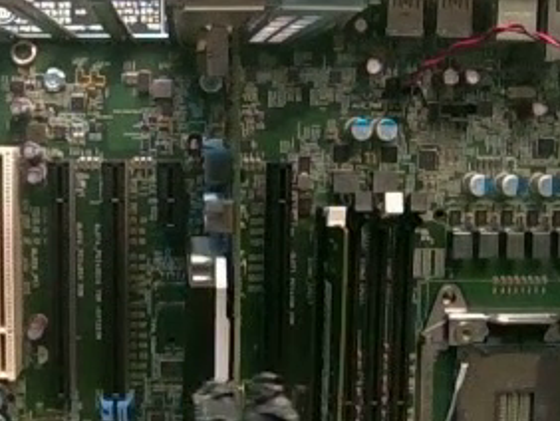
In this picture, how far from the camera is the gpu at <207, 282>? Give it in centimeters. 22.5 cm.
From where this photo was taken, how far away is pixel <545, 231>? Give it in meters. 0.312 m.
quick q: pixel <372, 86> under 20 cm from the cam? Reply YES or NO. NO.
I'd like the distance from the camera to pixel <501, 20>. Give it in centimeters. 27.4 cm.
